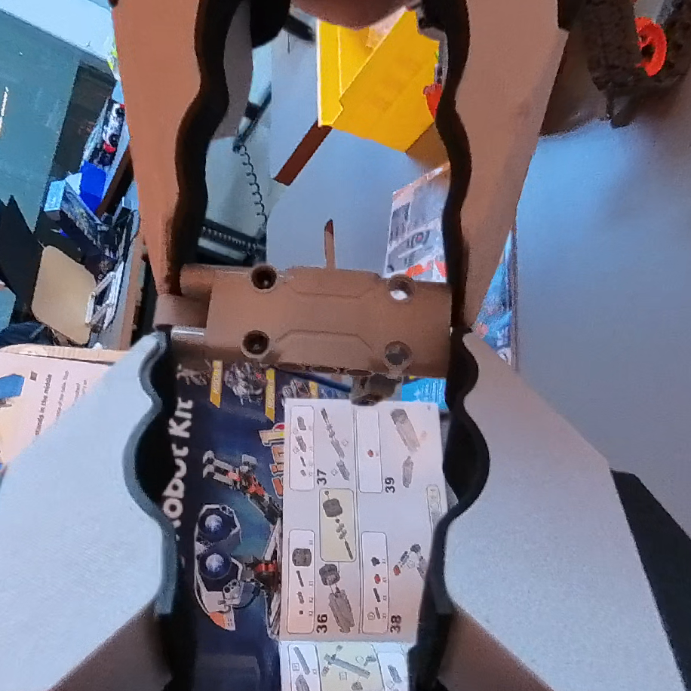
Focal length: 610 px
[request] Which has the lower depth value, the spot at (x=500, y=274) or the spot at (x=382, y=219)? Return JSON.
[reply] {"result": "spot at (x=500, y=274)"}
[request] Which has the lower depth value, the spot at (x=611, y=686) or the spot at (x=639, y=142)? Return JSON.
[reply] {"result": "spot at (x=611, y=686)"}
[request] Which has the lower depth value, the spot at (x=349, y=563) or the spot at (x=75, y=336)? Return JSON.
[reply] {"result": "spot at (x=349, y=563)"}
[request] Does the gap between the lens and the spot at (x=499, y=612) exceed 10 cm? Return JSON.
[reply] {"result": false}
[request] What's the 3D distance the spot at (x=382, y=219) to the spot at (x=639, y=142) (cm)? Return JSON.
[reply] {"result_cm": 29.2}
